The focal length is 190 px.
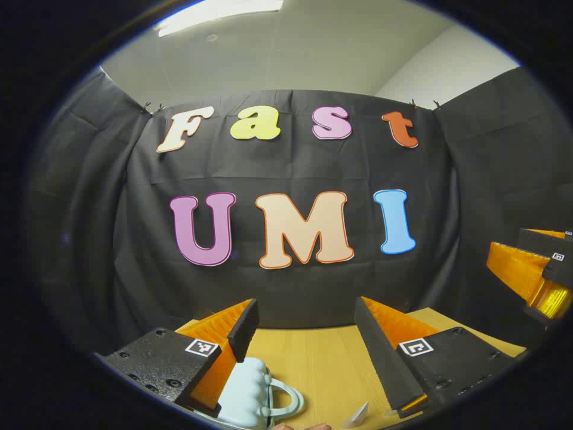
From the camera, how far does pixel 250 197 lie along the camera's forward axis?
2.254 feet

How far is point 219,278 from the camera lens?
672 mm

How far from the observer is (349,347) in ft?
1.534

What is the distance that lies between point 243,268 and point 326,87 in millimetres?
2514

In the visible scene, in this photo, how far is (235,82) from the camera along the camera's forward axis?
1.653 metres

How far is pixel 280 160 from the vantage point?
27.31 inches

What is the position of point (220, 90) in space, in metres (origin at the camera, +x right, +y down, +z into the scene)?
(-0.850, -1.689, 1.737)

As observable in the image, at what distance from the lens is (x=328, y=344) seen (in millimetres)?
509

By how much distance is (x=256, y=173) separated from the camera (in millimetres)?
694

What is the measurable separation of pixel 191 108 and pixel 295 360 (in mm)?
1300

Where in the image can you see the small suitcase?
(243, 397)

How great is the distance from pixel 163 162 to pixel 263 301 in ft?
2.664

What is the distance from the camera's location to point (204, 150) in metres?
0.715

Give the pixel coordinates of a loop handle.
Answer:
(285,397)

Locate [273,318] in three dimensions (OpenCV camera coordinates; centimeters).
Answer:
(-6.2, 45.9, 65.3)

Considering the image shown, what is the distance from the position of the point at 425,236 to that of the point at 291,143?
719 mm

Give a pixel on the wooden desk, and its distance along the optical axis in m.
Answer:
(320,364), 0.396 m
